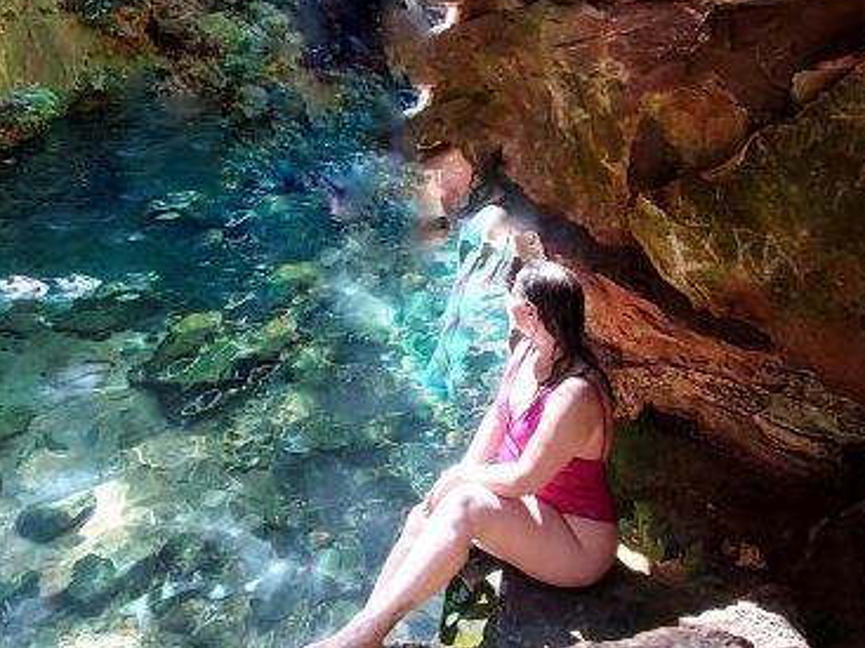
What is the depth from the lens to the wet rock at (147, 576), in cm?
441.4
